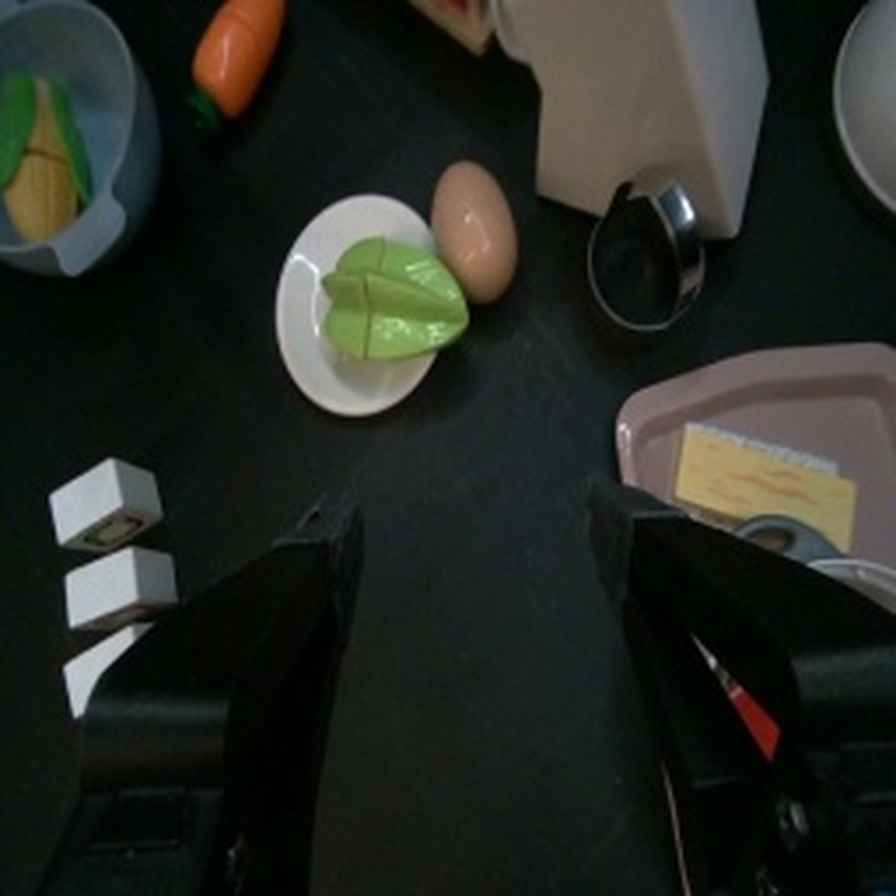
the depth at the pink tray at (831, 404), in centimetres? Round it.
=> 27 cm
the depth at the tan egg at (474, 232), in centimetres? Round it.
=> 27 cm
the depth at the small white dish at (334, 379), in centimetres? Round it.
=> 30 cm
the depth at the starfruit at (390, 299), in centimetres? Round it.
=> 26 cm
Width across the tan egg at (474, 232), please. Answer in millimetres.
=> 39 mm
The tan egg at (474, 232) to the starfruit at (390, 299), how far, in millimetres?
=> 48 mm
